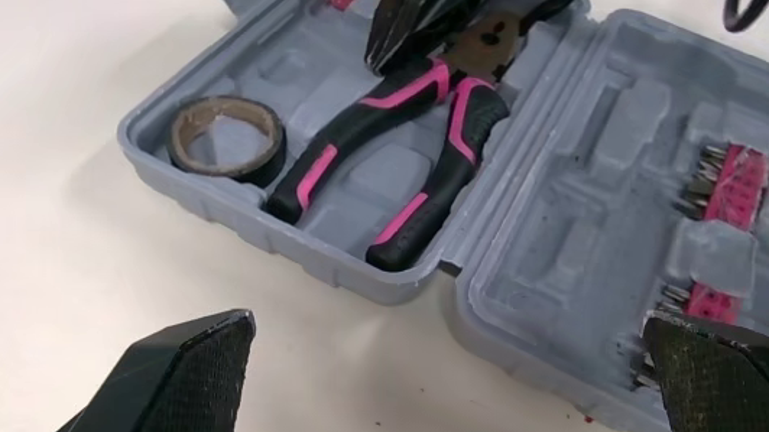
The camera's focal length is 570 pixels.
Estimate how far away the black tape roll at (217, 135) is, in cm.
20.6
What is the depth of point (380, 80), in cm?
24.0
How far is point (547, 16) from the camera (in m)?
0.26
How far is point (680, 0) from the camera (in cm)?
31.4
